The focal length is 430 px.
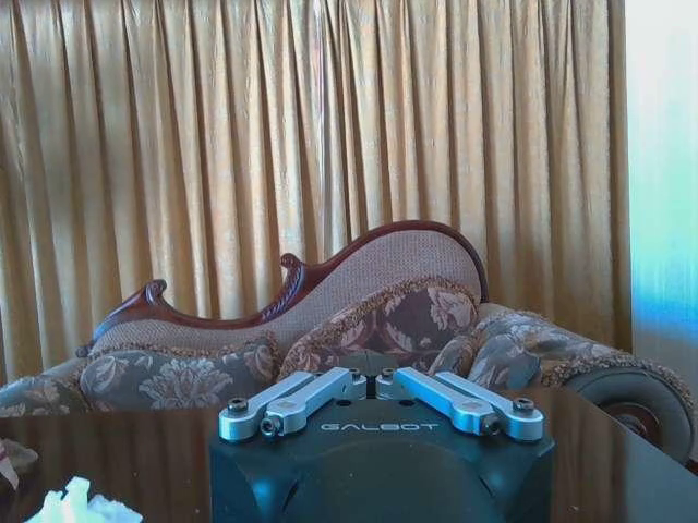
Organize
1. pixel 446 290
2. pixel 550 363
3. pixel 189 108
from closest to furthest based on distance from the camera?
pixel 550 363 → pixel 446 290 → pixel 189 108

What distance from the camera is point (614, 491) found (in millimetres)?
367

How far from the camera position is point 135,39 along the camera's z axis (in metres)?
2.227

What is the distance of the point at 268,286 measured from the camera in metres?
2.333

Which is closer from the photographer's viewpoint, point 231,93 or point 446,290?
point 446,290

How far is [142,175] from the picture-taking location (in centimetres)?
228.4

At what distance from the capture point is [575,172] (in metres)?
2.343

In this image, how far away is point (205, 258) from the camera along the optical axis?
7.591 ft

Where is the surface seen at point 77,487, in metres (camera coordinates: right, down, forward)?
(-0.213, 0.178, 0.338)

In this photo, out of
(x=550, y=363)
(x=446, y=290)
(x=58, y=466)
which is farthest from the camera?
(x=446, y=290)

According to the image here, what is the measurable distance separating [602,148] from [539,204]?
17.79 inches

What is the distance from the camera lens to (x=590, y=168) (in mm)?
2333

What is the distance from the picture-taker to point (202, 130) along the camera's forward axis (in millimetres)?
2266

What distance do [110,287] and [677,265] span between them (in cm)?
268.7

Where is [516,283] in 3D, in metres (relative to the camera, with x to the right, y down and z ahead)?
(0.956, 0.107, 2.371)

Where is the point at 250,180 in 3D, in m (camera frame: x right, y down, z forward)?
(-0.503, -0.451, 2.283)

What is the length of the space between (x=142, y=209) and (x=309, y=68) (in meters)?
1.173

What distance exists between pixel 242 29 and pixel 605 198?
2.155 meters

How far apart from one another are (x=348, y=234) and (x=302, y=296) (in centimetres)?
63.6

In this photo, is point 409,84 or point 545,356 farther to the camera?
point 409,84

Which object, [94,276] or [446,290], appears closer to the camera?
[446,290]

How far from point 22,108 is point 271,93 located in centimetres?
131.5

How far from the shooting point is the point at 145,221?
90.88 inches
